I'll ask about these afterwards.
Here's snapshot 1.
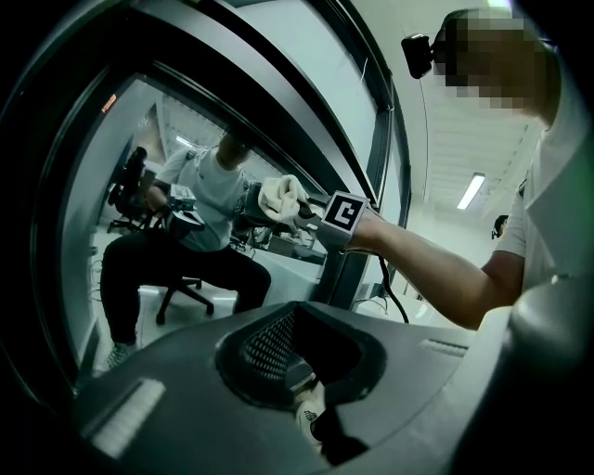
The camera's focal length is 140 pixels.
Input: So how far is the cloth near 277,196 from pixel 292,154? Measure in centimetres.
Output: The estimated distance from pixel 292,154 to the cloth near 277,196 is 14.3 cm.
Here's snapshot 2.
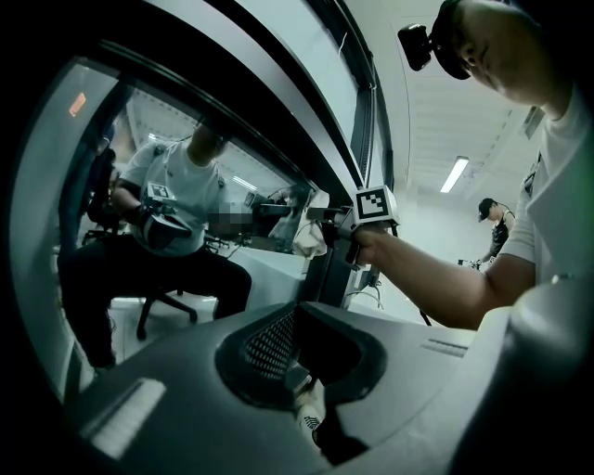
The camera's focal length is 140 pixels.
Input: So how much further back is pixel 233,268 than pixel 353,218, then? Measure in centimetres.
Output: From the viewpoint, pixel 233,268 is farther than pixel 353,218 by approximately 35.1 cm.
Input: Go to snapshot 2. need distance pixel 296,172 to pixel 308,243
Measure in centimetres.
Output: The estimated distance from pixel 308,243 to pixel 296,172 is 19.5 cm.
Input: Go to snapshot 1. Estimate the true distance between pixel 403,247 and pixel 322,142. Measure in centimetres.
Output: The vector from pixel 403,247 to pixel 322,142 has a length of 25.7 cm.
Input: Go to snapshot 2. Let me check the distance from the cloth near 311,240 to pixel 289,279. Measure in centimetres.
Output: From the cloth near 311,240 to pixel 289,279 it is 40.7 cm.
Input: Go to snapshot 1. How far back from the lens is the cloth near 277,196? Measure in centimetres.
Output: Looking through the camera, the cloth near 277,196 is about 24.6 cm away.
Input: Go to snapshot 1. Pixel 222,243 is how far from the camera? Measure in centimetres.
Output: Looking through the camera, pixel 222,243 is about 63.3 cm away.
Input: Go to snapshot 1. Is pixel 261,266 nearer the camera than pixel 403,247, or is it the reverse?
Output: From the camera's viewpoint, the closer of pixel 261,266 and pixel 403,247 is pixel 403,247.
